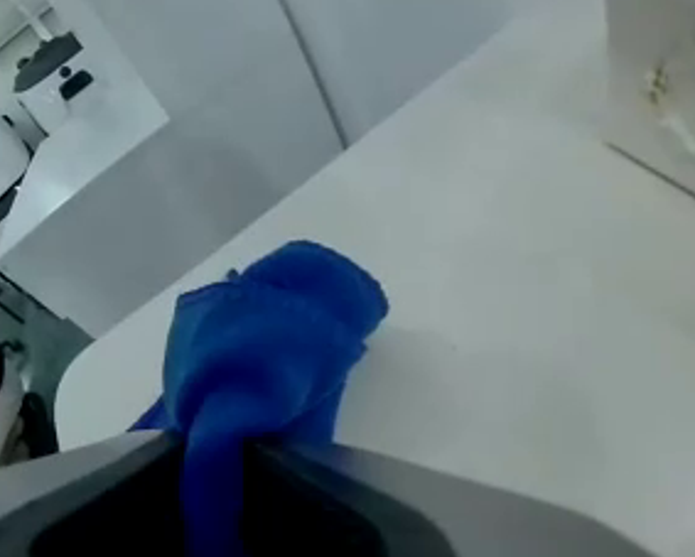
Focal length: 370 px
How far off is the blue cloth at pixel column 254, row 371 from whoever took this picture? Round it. Close to 10cm.
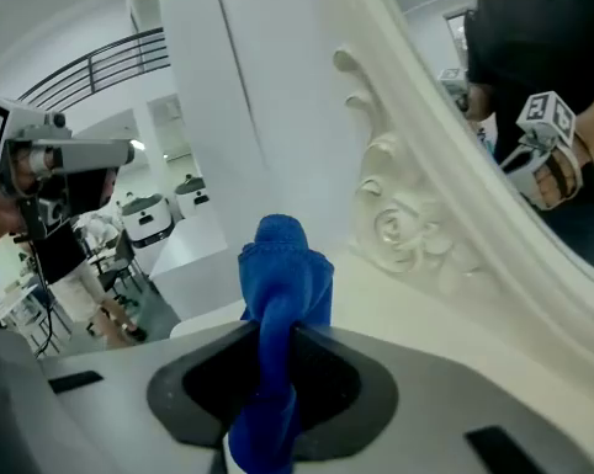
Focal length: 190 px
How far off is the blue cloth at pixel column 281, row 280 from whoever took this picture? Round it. Close to 10cm.
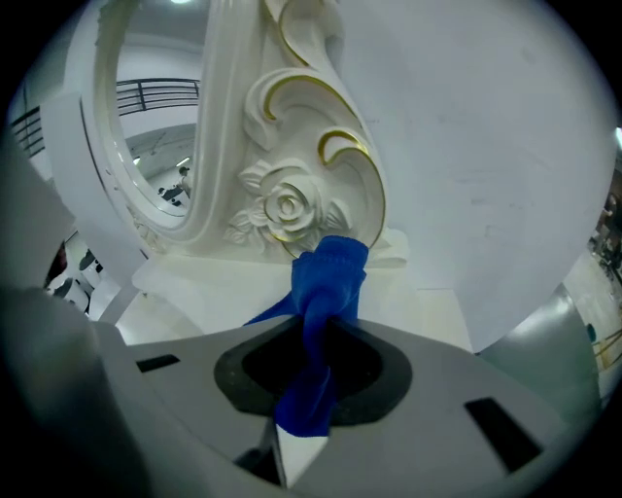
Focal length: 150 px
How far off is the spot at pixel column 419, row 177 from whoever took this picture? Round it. Close to 13cm.
